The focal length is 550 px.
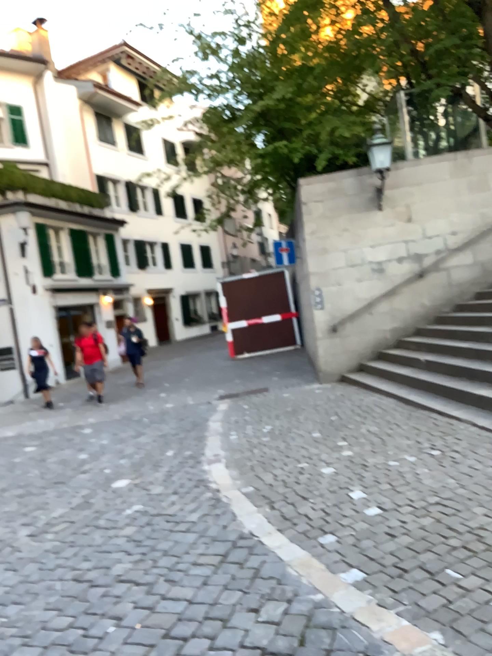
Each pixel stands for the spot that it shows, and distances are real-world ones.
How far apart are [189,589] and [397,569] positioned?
108cm

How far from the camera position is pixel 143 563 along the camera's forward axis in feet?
10.8

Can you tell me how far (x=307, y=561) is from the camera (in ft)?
9.97

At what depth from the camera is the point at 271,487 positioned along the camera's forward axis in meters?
4.38

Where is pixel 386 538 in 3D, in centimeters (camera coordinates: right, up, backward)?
(81, -124, -315)

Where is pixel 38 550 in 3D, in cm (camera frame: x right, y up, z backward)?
(-140, -156, -374)

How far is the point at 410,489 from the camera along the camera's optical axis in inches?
150

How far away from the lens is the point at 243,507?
4.05 metres

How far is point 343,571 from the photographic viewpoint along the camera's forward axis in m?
2.86

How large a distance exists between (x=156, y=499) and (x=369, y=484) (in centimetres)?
172

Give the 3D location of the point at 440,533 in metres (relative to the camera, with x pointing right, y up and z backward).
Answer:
(1.10, -1.19, -3.10)

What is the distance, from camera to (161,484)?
4.90m

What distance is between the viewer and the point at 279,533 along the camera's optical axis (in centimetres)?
348

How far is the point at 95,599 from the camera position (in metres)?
2.96
